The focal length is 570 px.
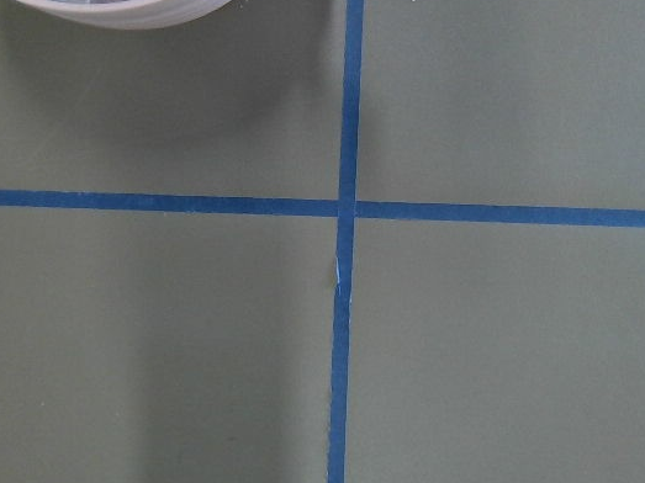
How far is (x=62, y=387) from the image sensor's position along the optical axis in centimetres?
34.5

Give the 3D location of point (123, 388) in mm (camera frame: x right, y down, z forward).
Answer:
(-119, 88, 343)

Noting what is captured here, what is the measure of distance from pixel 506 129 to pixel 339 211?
10.8 cm

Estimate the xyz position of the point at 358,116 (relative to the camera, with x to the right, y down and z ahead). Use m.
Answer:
(0.021, -0.074, 0.336)

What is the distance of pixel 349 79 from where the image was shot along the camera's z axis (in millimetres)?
336

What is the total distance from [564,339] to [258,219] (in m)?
0.191

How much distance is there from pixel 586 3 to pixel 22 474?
1.434ft

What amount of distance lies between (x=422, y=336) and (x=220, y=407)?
12.7cm

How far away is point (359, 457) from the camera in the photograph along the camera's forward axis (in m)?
0.336

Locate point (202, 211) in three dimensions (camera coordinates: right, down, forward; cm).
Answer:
(-7.1, -1.8, 34.1)

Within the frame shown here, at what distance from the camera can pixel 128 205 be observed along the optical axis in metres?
0.343

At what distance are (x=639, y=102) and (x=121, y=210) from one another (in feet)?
1.019

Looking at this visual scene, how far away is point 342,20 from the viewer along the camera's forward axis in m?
0.336

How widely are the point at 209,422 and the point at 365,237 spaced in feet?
0.473

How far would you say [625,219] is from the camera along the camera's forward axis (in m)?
0.328

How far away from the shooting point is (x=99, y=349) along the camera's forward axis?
1.128ft

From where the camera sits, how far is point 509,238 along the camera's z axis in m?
0.331

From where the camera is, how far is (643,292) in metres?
0.328
